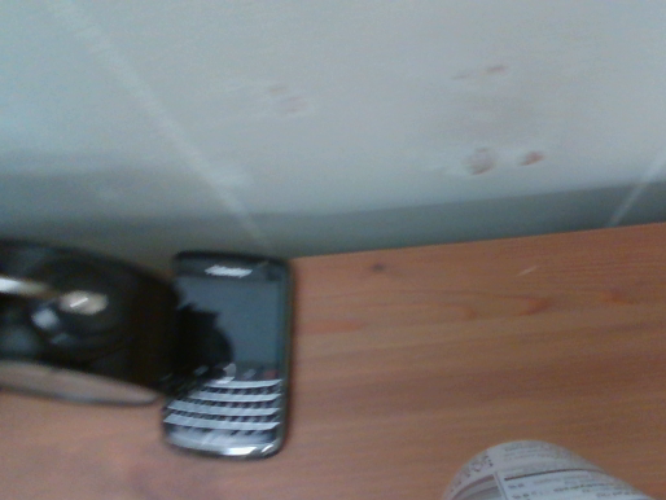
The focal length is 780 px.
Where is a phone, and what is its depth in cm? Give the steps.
Pixel: (235, 307)
Edge pixels: (222, 455), (236, 255)
Span in the image = sqrt((236 - 222)^2 + (455 - 255)^2) = 200 px
Real span ≈ 11.0 cm
Depth = focal length * real span / span in the image = 780 * 11.0 / 200 = 42.9 cm
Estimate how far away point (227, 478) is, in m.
0.414
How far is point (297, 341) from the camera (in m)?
0.427
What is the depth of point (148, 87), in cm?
34.5
